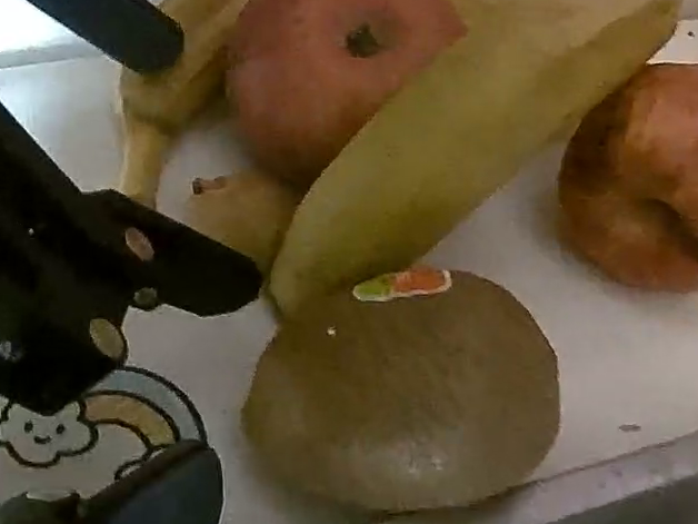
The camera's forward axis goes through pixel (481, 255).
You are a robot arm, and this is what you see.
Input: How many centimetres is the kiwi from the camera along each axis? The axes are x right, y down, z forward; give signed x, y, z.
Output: (-1.3, 2.7, 15.8)
